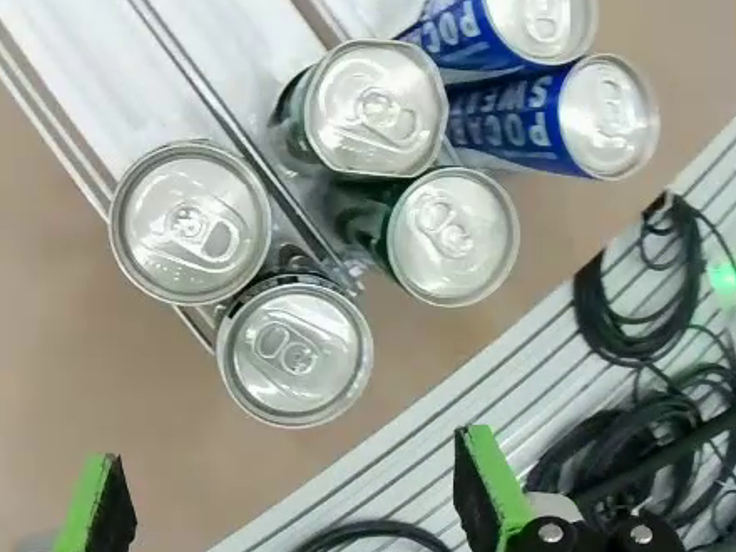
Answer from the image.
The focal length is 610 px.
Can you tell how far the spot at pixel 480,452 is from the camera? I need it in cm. 12.9
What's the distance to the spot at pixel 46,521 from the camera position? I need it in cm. 34.2
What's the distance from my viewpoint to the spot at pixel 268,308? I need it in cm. 20.3
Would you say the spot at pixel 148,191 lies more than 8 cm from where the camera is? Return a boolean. true
